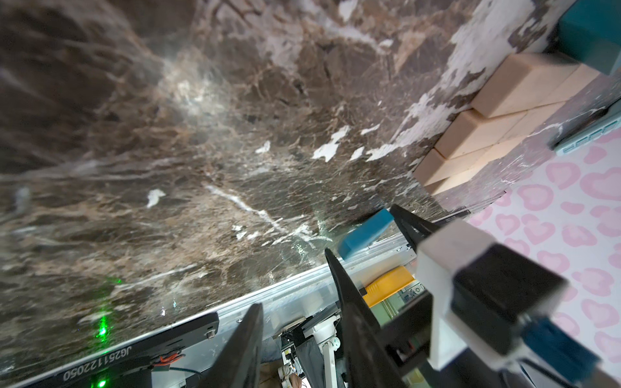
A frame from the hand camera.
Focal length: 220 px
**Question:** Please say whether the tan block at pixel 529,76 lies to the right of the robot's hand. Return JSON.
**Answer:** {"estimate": true}

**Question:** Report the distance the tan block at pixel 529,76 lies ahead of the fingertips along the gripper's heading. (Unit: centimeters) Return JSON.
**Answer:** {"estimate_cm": 7.0}

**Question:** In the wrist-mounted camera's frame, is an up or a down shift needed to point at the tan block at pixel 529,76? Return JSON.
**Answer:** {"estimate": "up"}

